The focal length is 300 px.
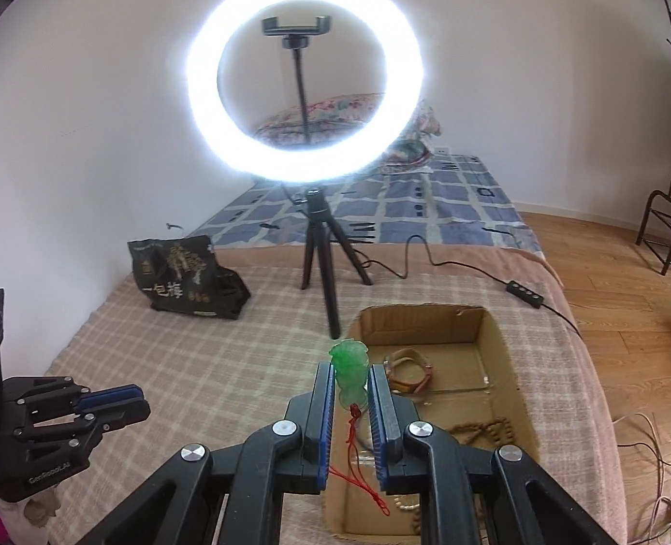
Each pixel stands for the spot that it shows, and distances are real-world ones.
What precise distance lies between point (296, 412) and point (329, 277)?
0.321 meters

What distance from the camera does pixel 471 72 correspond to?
1144mm

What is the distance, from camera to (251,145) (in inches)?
12.78

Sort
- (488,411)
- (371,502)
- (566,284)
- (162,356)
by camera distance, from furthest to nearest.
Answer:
(566,284), (162,356), (488,411), (371,502)

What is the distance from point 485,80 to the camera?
114.4 centimetres

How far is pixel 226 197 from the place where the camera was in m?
1.088

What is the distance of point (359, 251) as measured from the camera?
59.7cm

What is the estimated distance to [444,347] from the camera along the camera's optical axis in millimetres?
357

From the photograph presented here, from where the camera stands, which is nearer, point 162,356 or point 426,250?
point 162,356

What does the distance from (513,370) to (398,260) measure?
334mm

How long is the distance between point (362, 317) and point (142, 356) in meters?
0.377

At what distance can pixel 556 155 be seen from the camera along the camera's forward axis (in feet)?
3.992

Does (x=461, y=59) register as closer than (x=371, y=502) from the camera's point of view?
No

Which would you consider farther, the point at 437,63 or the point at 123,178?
the point at 437,63

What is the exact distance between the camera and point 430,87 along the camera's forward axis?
1258 millimetres

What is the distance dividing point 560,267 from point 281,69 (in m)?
1.683

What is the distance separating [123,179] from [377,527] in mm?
879

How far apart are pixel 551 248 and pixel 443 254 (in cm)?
98.0

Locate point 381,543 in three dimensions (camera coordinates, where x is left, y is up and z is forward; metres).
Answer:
(-0.030, -0.188, 0.141)

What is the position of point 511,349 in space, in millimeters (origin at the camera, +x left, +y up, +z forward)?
(-234, -99, 337)

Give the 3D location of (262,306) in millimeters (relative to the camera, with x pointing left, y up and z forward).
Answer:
(123, -56, 490)

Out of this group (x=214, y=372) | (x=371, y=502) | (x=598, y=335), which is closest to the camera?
(x=371, y=502)

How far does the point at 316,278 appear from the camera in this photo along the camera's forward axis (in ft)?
1.767
